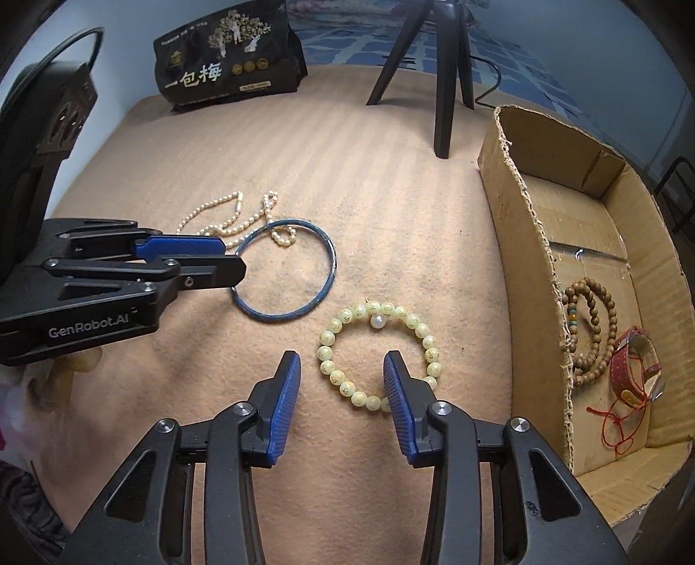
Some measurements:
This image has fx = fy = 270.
Q1. Figure out whether pixel (252, 69) or pixel (229, 253) is nearer the camera.
A1. pixel (229, 253)

Q2. Depth reading at pixel (318, 256)? Answer in centimetres. Just the number.
A2. 16.4

Q3. Tell me which of pixel (444, 167) and pixel (220, 318) is more distant from the lens.
A3. pixel (444, 167)

Q4. Estimate the distance from the camera to pixel (526, 147). Answer in centimetres. Just the number.
A4. 15.8

